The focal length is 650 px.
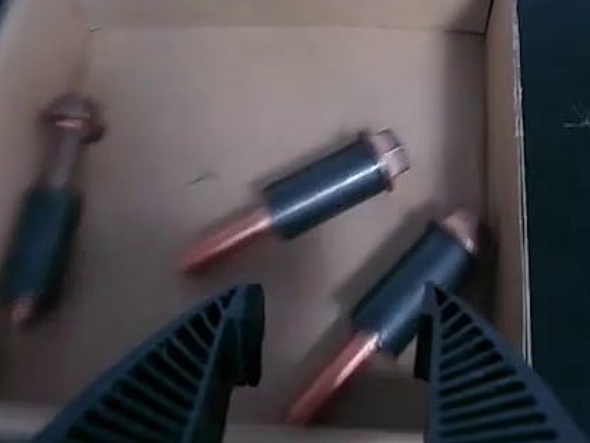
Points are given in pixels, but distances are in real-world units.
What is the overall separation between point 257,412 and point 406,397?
0.042 metres

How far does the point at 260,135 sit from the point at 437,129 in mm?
59

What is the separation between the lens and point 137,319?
0.201 m

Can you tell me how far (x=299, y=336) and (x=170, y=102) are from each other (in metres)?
0.095

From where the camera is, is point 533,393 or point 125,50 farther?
point 125,50

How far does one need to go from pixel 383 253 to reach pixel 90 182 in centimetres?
10.1

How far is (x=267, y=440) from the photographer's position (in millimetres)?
157

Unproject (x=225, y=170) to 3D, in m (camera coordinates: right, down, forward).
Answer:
(-0.024, -0.017, 0.218)

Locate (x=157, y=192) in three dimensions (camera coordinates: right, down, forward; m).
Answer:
(-0.046, -0.010, 0.217)

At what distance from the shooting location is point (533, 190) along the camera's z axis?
207 mm

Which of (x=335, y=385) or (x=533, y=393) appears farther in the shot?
(x=335, y=385)

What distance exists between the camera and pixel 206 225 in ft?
0.693

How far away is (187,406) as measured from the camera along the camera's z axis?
0.326 ft

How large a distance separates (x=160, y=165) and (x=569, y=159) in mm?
134

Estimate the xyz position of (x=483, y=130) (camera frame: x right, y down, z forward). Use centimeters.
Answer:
(6.1, -2.9, 21.0)

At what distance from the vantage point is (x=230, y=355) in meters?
0.115

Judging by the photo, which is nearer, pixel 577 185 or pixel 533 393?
pixel 533 393

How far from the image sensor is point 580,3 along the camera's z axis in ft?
0.753

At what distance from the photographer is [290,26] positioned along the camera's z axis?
23.1 cm

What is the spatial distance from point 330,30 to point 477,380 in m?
0.160

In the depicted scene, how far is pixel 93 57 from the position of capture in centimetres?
23.6
